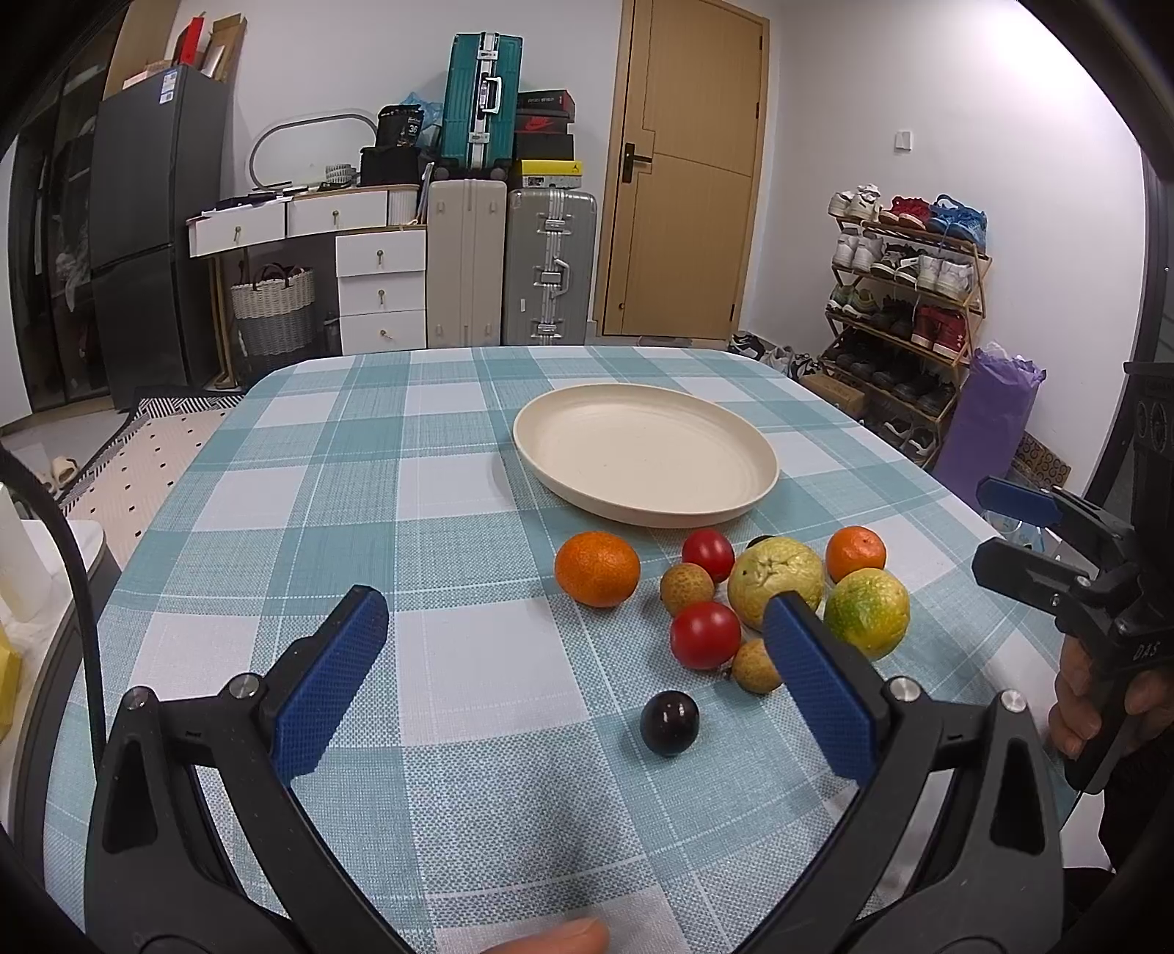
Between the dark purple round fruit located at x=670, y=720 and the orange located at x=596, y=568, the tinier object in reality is the dark purple round fruit.
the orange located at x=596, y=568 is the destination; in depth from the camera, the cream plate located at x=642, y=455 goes closer
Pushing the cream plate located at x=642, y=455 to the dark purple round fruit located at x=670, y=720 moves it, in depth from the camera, closer
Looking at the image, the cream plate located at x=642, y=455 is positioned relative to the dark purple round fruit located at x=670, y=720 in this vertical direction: up.
